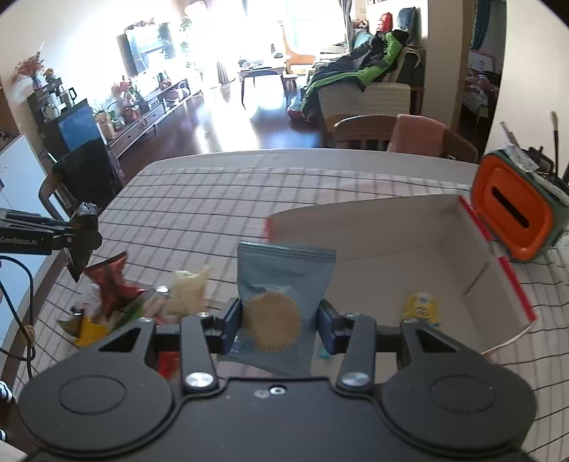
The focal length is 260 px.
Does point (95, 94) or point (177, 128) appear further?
point (177, 128)

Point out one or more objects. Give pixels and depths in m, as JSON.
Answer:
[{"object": "yellow packet", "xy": [423, 305], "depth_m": 0.304}, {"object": "blue biscuit packet", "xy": [284, 283], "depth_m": 0.121}]

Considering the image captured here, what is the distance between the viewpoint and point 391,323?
30.6 cm

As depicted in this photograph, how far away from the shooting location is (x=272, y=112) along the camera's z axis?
9.548 feet

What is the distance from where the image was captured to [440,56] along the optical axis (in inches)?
51.40

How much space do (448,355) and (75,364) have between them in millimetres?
102

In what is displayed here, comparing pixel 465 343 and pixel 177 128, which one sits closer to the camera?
pixel 465 343

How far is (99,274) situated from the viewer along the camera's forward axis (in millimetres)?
344

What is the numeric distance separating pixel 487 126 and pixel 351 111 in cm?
206.9

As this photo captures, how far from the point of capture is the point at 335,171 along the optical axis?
0.55 meters

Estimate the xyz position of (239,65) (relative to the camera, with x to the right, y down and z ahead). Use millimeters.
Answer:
(-562, -2413, 3047)

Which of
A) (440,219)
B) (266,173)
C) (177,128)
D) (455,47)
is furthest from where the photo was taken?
(177,128)

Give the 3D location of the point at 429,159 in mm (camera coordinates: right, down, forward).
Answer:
(369, -203, 558)

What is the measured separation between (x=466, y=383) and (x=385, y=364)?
25.4 centimetres

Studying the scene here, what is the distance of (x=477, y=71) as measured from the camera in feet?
7.36

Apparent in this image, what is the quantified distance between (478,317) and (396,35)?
2.00 metres

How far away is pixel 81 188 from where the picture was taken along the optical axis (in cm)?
95.5

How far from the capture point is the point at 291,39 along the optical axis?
3.45 meters
